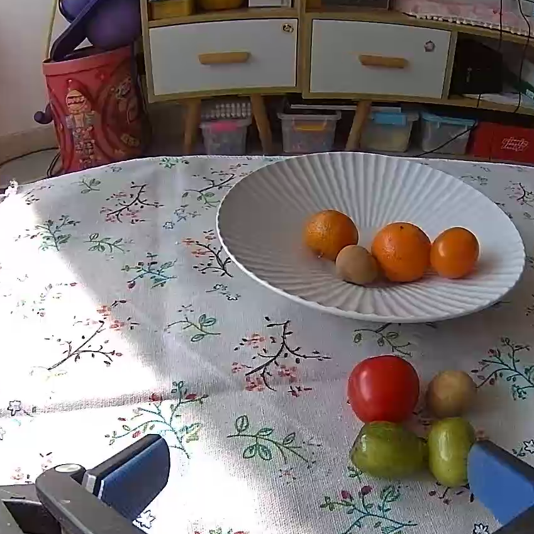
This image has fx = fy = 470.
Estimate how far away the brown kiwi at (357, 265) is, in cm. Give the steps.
Real size ≈ 2.7 cm
Edge pixels: (336, 265), (377, 265)
Size in pixels = 377 - 336 = 41 px
Depth = focal length * real size / size in pixels = 470 * 2.7 / 41 = 31.0 cm
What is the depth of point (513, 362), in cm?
27.3
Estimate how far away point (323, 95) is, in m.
1.10
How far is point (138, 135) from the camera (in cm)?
115.4
